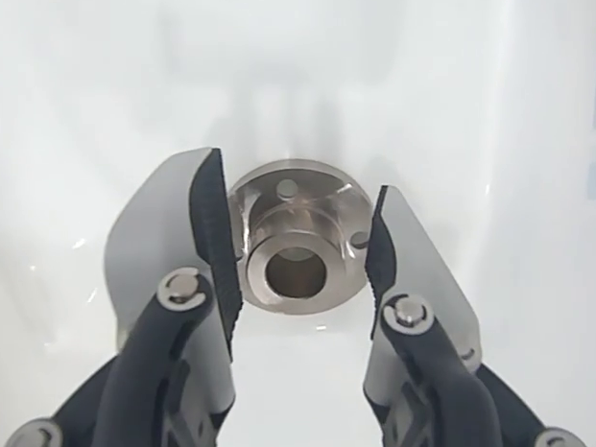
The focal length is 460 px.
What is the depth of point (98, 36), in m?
0.134
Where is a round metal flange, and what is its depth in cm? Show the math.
Position in the image: (298, 214)
Endpoints: (300, 160), (300, 314)
Span in the image = 314 - 160 = 154 px
Real span ≈ 4.7 cm
Distance = focal length · real span / span in the image = 460 · 4.7 / 154 = 14.0 cm
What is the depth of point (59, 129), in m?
0.146
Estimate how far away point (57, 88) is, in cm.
14.0
